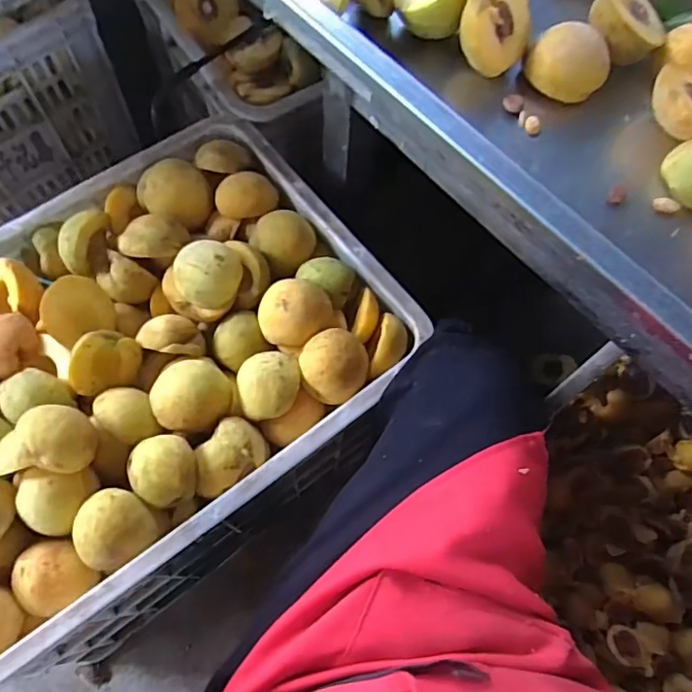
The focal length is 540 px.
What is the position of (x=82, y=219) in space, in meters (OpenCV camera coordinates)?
(-0.255, -0.118, 0.545)

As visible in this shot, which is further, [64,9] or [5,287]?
[64,9]

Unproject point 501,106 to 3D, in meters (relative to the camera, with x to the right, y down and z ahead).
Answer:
(0.129, -0.195, 0.477)

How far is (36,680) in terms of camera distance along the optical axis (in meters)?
0.62

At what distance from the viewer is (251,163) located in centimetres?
61.7

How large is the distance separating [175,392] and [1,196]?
1.792 ft

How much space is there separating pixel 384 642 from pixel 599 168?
392mm

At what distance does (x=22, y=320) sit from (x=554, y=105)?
0.51 meters

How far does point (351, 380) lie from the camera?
50.1 centimetres

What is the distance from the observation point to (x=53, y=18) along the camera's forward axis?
2.299ft

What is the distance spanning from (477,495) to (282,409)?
20.5cm

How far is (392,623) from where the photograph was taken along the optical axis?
0.31 metres

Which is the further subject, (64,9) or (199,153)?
(64,9)

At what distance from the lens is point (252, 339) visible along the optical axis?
0.53m

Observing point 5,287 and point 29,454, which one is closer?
point 29,454

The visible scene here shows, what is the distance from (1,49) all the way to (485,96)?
1.893 feet

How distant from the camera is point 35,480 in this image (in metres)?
0.45

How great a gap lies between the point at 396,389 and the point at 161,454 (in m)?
0.21

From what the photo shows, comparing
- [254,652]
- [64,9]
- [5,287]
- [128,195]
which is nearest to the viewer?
[254,652]

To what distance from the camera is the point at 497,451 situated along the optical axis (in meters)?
0.37

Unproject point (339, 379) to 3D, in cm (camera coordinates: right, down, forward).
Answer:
(-0.6, 3.4, 49.6)

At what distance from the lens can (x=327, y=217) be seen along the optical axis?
1.917 feet

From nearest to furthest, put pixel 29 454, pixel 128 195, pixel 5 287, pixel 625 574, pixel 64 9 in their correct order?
pixel 29 454
pixel 625 574
pixel 5 287
pixel 128 195
pixel 64 9
